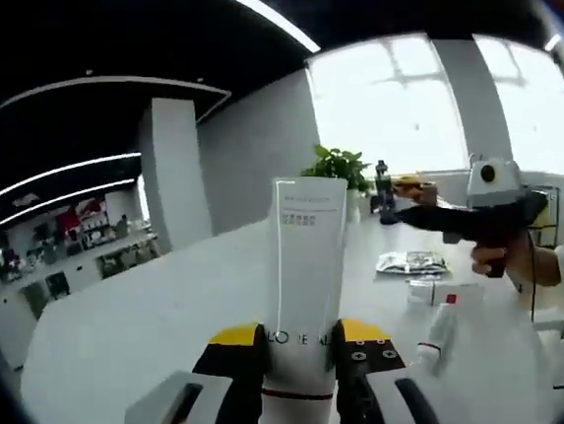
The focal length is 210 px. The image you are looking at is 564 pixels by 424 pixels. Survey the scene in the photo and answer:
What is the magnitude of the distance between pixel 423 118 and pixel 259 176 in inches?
94.07

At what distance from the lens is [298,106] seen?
2485mm

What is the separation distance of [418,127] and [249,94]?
2.475 meters

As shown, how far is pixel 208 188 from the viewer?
3.981m

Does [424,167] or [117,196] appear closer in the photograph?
[424,167]

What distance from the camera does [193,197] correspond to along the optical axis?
8.999 feet

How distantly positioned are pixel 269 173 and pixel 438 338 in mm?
2945

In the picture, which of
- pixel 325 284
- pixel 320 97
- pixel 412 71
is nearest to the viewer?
pixel 325 284

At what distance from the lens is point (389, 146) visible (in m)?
2.001

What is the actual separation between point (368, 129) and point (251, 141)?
1.756 m

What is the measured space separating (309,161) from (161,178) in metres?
1.928

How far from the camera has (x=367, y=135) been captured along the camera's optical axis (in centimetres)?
211.0

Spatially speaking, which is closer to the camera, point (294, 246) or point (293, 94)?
point (294, 246)

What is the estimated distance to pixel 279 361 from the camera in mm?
91

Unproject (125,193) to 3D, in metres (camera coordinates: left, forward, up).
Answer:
(3.767, 3.960, 0.516)

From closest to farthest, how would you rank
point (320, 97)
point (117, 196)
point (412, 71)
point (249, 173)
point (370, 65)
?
point (412, 71) < point (370, 65) < point (320, 97) < point (249, 173) < point (117, 196)

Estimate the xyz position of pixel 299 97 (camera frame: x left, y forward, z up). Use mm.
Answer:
(-212, 2449, 1519)

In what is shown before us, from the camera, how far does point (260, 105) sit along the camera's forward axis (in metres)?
2.844

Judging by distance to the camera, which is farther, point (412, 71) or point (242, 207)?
point (242, 207)

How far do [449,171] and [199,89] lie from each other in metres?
3.378

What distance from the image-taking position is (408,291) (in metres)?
0.276

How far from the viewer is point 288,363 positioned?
0.089 metres

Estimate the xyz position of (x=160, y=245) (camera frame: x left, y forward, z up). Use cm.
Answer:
(173.5, 258.7, -43.5)
